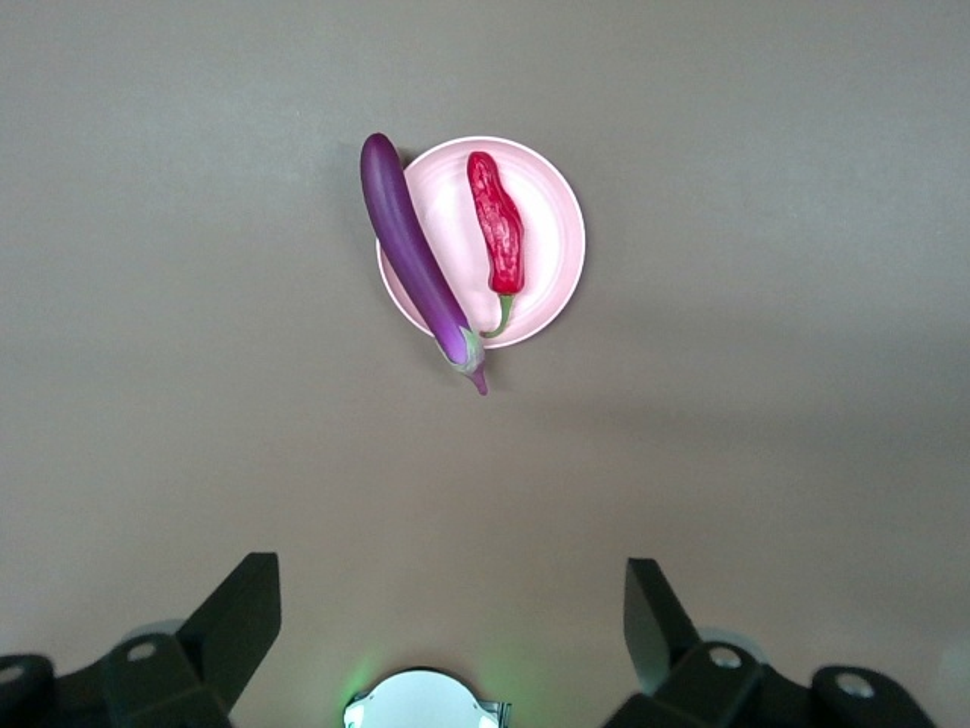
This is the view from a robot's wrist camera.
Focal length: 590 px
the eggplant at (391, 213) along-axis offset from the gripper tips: 362 mm
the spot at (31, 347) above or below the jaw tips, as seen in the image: above
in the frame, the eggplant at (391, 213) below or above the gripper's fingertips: above
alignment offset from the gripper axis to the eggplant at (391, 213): left 76 mm, up 168 mm
